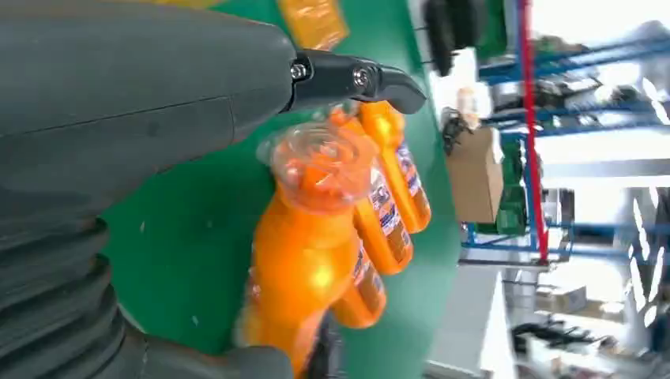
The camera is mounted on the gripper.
Which is more close to camera, point 226,338 or point 484,176? Point 226,338.
Could you figure out which of point 474,129 and point 235,309 is farther away? Point 474,129.
Between point 163,182 and point 455,225, which is at greater depth? Point 455,225.
I want to know how far point 474,129 is from point 484,176. Roughly is fine. Around 0.19 m.
Give the 3D distance separating point 163,182 and point 455,225. Roughly is fine. Around 0.88 m.
